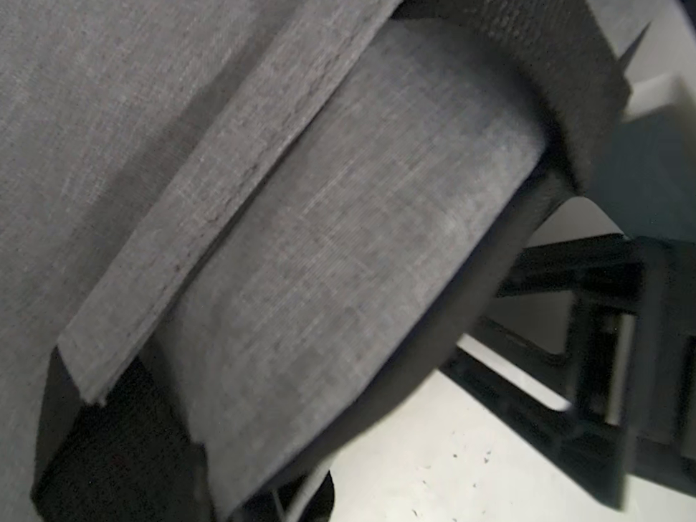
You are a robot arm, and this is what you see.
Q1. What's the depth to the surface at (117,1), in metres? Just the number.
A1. 0.153

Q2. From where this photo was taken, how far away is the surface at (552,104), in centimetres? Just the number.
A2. 9.9

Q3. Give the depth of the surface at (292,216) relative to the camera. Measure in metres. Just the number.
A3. 0.097

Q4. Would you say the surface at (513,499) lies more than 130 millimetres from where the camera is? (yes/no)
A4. Yes

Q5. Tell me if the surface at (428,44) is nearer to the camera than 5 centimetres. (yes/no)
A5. No

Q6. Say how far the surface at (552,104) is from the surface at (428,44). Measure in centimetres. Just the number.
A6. 2.5

